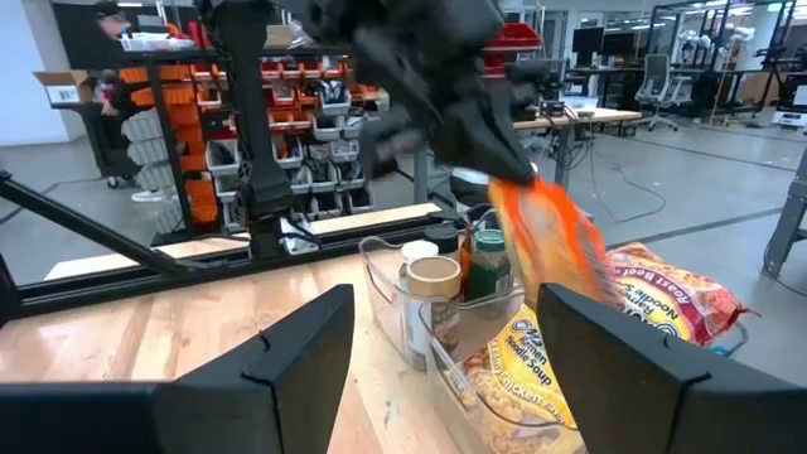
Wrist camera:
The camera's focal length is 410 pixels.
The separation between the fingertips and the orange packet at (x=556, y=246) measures 20 centimetres.
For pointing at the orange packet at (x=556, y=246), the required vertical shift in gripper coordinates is down.
